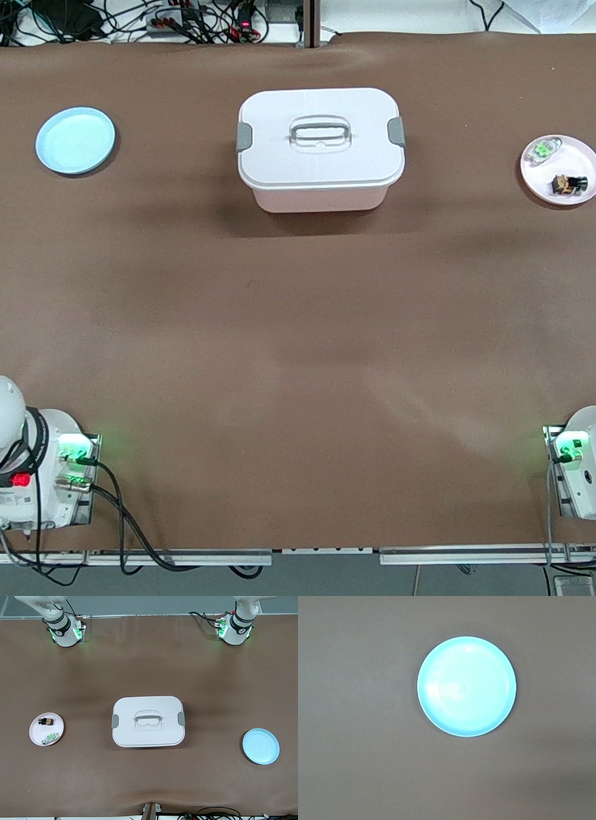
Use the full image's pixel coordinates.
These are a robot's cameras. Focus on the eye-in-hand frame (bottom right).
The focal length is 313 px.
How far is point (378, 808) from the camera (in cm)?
62.6
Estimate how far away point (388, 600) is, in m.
0.58
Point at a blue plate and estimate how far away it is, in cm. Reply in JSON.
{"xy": [468, 687], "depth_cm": 59.7}
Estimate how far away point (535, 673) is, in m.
0.60
